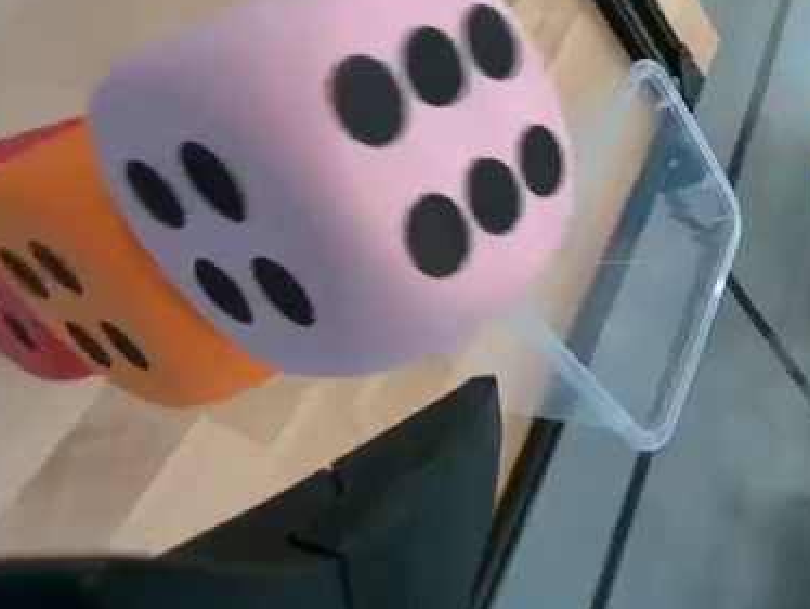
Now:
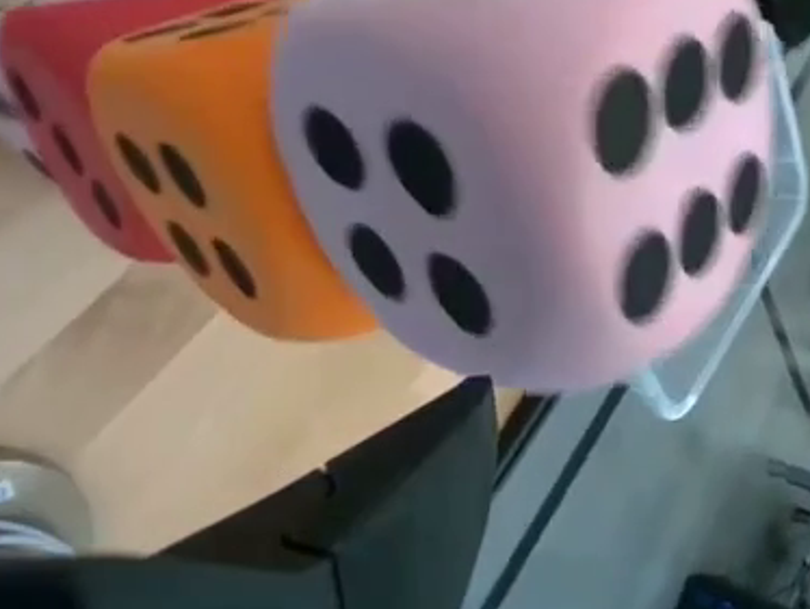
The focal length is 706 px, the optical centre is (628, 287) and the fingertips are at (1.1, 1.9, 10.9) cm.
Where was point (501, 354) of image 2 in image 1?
[331, 333]
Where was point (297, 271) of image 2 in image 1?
[179, 333]
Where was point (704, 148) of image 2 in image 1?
[477, 121]
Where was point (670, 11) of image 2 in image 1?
[402, 9]
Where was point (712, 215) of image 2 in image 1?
[508, 181]
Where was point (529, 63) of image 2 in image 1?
[266, 66]
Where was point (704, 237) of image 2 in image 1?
[507, 202]
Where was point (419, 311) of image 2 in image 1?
[265, 323]
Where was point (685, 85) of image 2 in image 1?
[435, 68]
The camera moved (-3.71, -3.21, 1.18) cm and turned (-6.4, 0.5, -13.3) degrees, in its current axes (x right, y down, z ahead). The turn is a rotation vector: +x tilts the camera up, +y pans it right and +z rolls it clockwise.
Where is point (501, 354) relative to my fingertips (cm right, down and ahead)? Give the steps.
Match in image 1: (331, 333)
Lens distortion: small
Without the rotation = (331, 333) rotated by (6.4, -0.5, 13.3) degrees = (329, 184)
Parallax in x = 329 - 501 = -172 px
Pixels from centre = 329 - 628 = -299 px
Depth = (focal length * move right - pixels from centre * move ahead) / parallax = (706 * (-3.71) - (-299) * 1.18) / (-172) = (-2619.26 - (-352.82)) / (-172) = -2266.44 / (-172) = 13.2 cm
Right of the camera = (x - centre x) * depth / focal length = (501 - 628) * 13.2 / 706 = -2.4 cm
Down from the camera = (y - centre y) * depth / focal length = (354 - 287) * 13.2 / 706 = 1.3 cm
From the fingertips = (right, down, depth) - fingertips = (-2.4, 1.3, 13.2) - (1.1, 1.9, 10.9) = (-3.5, -0.6, 2.3) cm
If I closed now, would that point be between the fingertips? no
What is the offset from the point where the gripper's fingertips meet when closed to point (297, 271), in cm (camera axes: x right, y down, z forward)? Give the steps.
Match in image 1: (179, 333)
Lens distortion: small
Without the rotation = (179, 333) rotated by (6.4, -0.5, 13.3) degrees = (178, 148)
Parallax in y = 148 - 271 = -123 px
Pixels from centre = 148 - 287 = -139 px
Depth = (focal length * move down - pixels from centre * move ahead) / parallax = (706 * (-3.21) - (-139) * 1.18) / (-123) = (-2266.26 - (-164.02)) / (-123) = -2102.24 / (-123) = 17.1 cm
Right of the camera = (x - centre x) * depth / focal length = (297 - 628) * 17.1 / 706 = -8.0 cm
Down from the camera = (y - centre y) * depth / focal length = (271 - 287) * 17.1 / 706 = -0.4 cm
From the fingertips = (right, down, depth) - fingertips = (-8.0, -0.4, 17.1) - (1.1, 1.9, 10.9) = (-9.1, -2.3, 6.2) cm
If I closed now, would that point be between the fingertips? no
